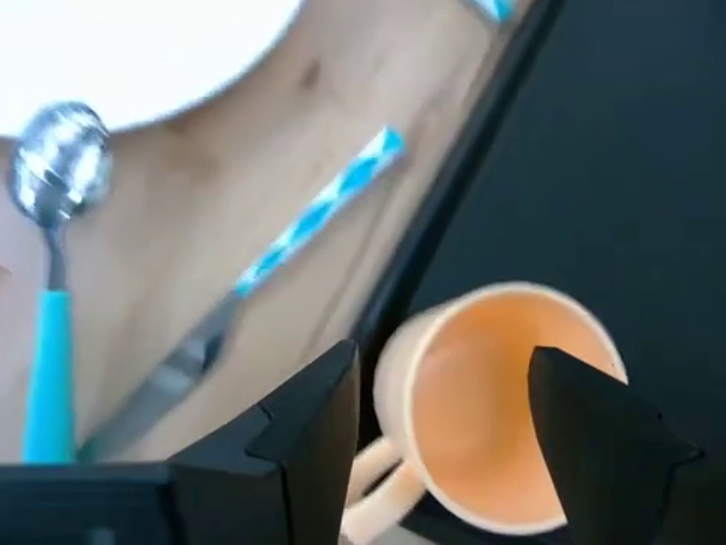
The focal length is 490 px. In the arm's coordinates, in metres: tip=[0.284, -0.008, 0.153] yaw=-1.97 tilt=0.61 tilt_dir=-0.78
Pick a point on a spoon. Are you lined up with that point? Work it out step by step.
Spoon: at (52, 288)
Going straight down, the gripper lands at: (347, 375)
Error right in the picture ≈ -0.138 m
Error up in the picture ≈ 0.038 m
Picture right, in the arm's axes = (cos(yaw), sin(yaw)) = (cos(-1.97), sin(-1.97)) = (-0.389, -0.921)
Picture up, in the arm's axes = (-sin(yaw), cos(yaw)) = (0.921, -0.389)
Move = error right × picture right + error up × picture up = -0.138 × (-0.389, -0.921) + 0.038 × (0.921, -0.389) = (0.089, 0.112) m
Goal = tip + move = (0.284, -0.008) + (0.089, 0.112) = (0.373, 0.104) m
Distance to move = √(0.089² + 0.112²) = 0.143 m
Lined up (within 0.02 m)? 0.143 ≥ 0.02, so no
